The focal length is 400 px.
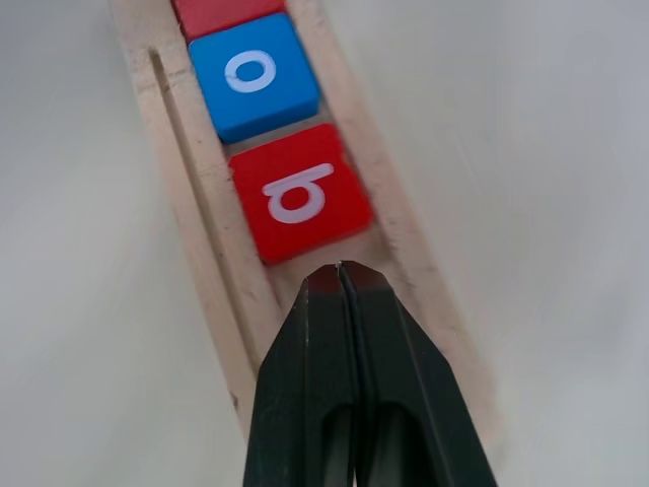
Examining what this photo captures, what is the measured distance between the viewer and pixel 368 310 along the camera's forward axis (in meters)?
0.07

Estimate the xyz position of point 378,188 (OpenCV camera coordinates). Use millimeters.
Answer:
(16, -15, 110)

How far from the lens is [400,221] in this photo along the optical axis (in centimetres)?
10.8

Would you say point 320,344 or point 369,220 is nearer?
point 320,344

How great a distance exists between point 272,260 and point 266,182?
2.1 centimetres

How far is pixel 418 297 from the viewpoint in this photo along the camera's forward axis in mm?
103

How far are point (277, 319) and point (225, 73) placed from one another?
0.230 ft

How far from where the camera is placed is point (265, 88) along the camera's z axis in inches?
4.39

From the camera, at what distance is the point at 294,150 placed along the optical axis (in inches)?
4.25

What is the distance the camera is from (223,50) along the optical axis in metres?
0.11

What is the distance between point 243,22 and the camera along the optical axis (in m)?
0.12

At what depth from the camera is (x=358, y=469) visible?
0.211ft

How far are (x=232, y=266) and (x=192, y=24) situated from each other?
0.07m

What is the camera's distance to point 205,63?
113 millimetres

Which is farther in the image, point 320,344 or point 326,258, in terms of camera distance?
point 326,258

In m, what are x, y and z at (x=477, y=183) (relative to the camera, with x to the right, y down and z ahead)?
(0.049, -0.019, 0.124)

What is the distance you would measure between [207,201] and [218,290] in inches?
0.97

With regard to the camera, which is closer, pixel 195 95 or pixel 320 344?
pixel 320 344

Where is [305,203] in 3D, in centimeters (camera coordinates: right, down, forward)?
(-0.3, -1.0, 10.5)

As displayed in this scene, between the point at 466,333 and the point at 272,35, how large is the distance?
0.321ft
